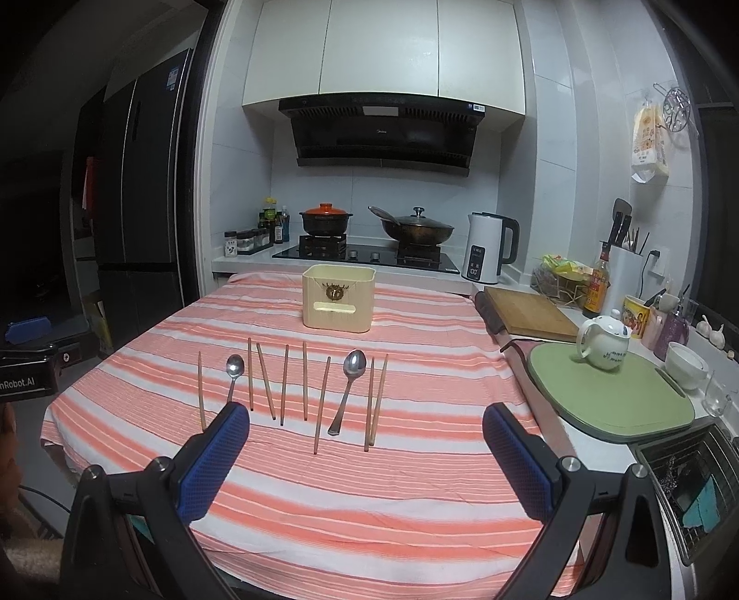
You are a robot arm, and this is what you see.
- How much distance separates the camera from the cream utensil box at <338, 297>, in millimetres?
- 628 millimetres
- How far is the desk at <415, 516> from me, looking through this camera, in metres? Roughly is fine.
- 0.25 metres
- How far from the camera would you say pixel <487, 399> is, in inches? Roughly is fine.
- 17 inches
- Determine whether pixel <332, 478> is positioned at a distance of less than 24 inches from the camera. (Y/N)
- Y
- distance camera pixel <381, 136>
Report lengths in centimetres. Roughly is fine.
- 114 centimetres
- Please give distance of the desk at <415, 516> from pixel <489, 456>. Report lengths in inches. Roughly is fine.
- 6 inches
